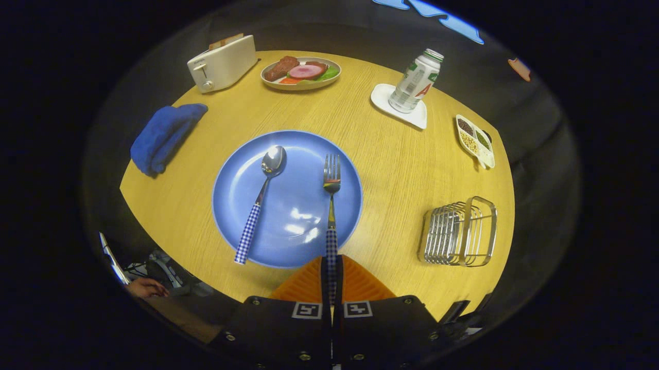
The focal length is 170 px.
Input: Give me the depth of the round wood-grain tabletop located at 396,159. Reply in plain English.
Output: That's 274 mm.
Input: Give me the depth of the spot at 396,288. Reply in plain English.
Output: That's 202 mm.
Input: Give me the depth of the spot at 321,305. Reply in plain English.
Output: That's 65 mm.
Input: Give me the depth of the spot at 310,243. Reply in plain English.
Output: That's 206 mm.
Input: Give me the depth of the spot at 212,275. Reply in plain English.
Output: That's 178 mm.
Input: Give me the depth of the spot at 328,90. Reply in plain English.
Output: That's 329 mm.
